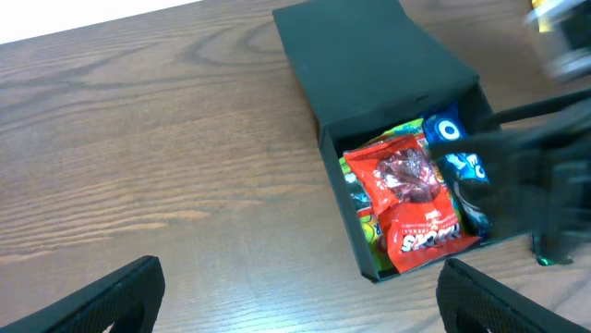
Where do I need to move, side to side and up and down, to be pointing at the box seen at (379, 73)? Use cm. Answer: 10.6 cm to the right, 0.9 cm up
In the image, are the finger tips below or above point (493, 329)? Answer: above
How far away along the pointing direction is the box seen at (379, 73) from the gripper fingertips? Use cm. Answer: 33.2 cm
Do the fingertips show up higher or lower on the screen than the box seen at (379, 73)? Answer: lower
